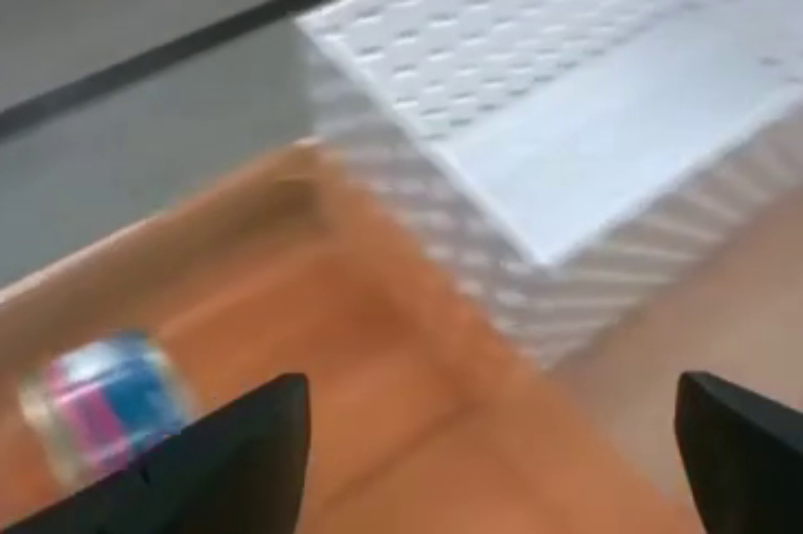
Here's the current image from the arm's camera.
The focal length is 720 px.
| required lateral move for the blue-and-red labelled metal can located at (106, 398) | left |
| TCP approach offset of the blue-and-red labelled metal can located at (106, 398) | 112 mm |
